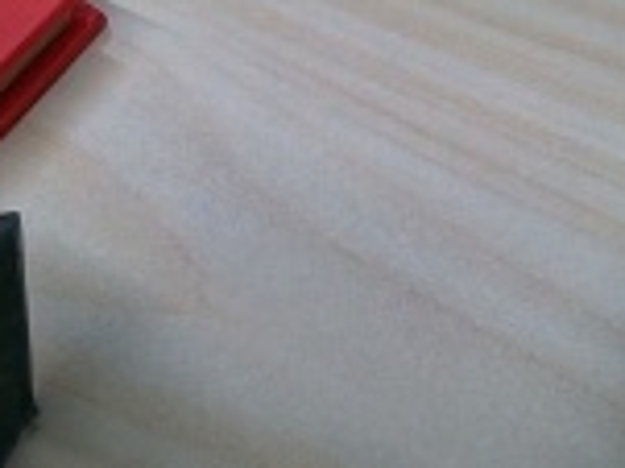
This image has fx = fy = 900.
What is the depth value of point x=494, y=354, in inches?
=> 4.2 in
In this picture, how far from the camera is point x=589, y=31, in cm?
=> 12.8 cm
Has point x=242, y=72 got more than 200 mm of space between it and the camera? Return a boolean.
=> false
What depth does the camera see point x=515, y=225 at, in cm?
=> 11.3 cm
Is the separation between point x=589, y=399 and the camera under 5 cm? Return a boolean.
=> false
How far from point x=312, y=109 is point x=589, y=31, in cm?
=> 4.2 cm
